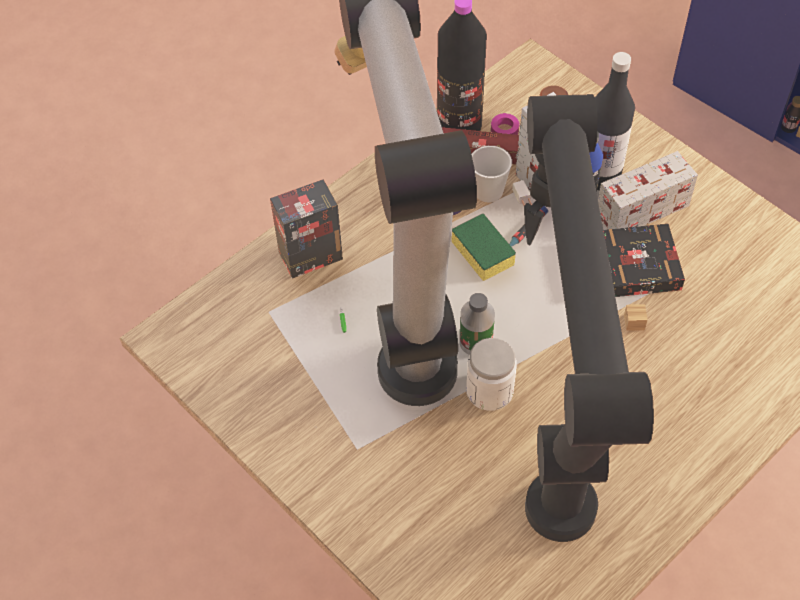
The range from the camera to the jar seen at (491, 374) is 1.9 meters.
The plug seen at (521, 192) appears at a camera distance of 2.3 meters.
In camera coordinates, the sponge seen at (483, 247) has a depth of 2.2 meters.
